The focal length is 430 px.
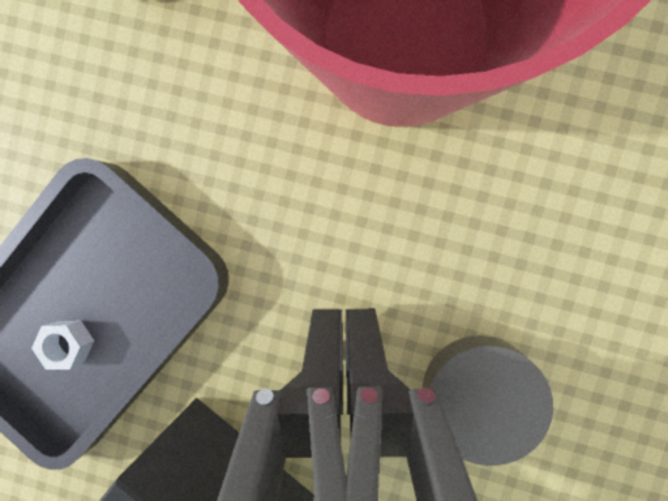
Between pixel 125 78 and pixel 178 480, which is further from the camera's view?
pixel 125 78

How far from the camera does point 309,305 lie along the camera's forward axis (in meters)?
0.16

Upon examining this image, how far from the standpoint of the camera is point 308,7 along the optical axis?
127 mm

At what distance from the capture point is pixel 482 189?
0.15m

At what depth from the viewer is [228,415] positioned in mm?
164

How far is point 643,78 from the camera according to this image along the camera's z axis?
0.14 m

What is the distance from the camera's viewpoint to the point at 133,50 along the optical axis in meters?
0.16

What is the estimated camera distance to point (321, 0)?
0.449 feet

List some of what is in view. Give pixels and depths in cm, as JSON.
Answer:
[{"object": "tray", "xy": [102, 290], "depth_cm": 16.1}, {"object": "nut", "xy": [52, 347], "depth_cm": 16.1}, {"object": "cap", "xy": [491, 398], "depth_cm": 14.1}]

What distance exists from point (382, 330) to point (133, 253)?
0.319ft

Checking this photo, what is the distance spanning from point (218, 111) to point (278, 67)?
0.089ft

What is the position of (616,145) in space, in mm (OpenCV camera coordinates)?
(96, -36, 145)

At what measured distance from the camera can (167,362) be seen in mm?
163

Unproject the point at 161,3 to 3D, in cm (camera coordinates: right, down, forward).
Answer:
(-6.3, -9.0, 15.5)

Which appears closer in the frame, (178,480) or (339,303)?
(178,480)

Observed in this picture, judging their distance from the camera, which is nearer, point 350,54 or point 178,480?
point 178,480

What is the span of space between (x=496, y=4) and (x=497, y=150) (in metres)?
0.04

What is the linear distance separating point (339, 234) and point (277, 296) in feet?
0.11
